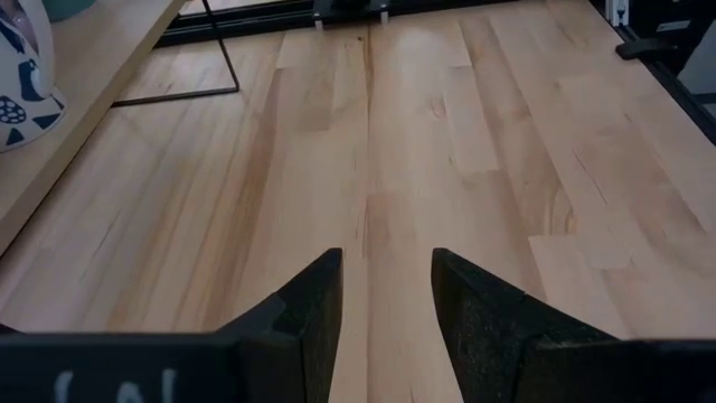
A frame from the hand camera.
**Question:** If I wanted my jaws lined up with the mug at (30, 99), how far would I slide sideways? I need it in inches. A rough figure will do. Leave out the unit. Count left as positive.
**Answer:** 9

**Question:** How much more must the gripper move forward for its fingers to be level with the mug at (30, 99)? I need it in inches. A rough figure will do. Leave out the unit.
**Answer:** 6

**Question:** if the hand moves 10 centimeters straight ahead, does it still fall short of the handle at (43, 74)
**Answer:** yes

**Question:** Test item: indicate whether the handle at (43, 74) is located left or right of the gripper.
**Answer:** left

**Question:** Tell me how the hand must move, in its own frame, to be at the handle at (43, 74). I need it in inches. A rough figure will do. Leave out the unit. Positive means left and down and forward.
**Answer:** [9, -2, 6]

